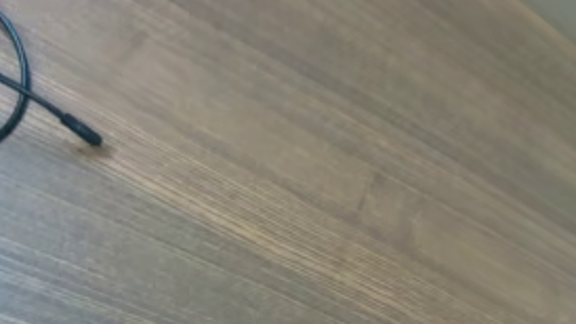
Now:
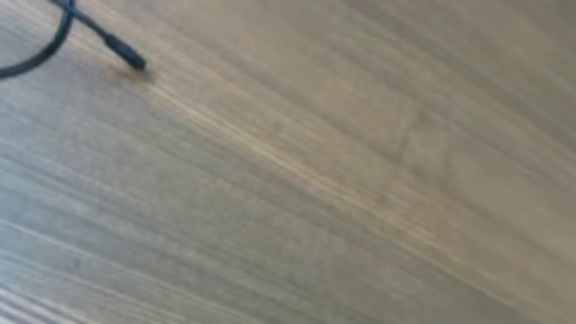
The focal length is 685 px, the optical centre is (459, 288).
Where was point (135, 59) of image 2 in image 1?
[91, 136]
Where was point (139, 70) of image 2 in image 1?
[95, 146]
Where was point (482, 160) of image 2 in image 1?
[438, 219]
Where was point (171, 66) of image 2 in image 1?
[128, 140]
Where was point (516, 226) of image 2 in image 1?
[473, 281]
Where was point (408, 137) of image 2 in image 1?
[364, 200]
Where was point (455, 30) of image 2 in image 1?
[408, 94]
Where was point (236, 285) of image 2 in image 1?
out of view
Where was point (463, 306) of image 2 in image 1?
out of view
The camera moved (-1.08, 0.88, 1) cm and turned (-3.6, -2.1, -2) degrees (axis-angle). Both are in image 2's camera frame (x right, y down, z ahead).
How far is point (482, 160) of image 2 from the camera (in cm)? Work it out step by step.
Same point in image 1: (438, 219)
Lens distortion: small
Corrected for the turn = (438, 219) rotated by (3.6, 2.1, 2) degrees = (466, 175)
Disparity in x = 466 - 482 = -16 px
Pixels from centre = 466 - 459 = 7 px
Depth = (focal length * move right - pixels from centre * move ahead) / disparity = (685 * (-1.08) - 7 * 1) / (-16) = (-739.8 - 7) / (-16) = -746.8 / (-16) = 46.7 cm
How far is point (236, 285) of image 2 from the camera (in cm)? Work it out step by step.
Same point in image 1: out of view, so can't triangulate
Depth ~ 35.3 cm
